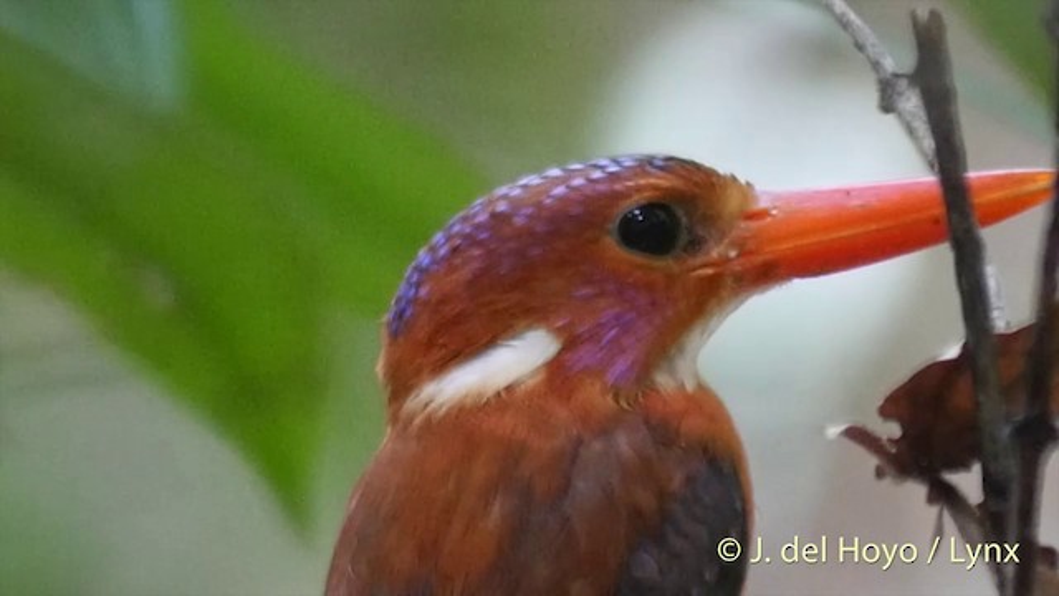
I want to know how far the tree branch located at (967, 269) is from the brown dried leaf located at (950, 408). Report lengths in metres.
0.030 metres
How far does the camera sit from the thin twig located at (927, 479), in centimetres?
22.3 centimetres
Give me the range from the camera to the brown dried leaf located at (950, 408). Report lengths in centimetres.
22.1 centimetres
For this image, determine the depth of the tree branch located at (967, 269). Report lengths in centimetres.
19.5 centimetres
